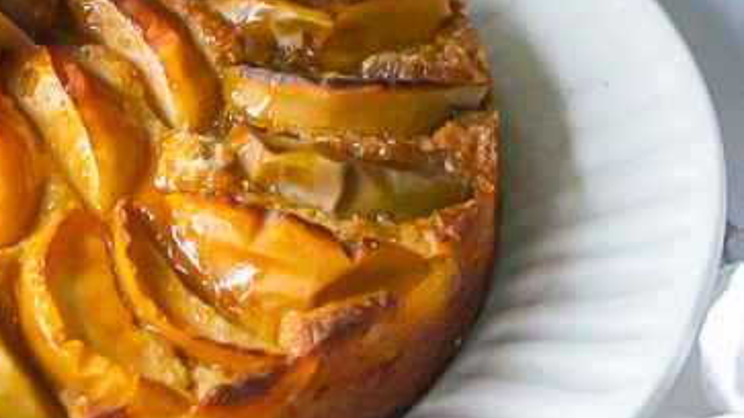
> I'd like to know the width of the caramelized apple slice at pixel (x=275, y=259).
Looks like 24 mm.
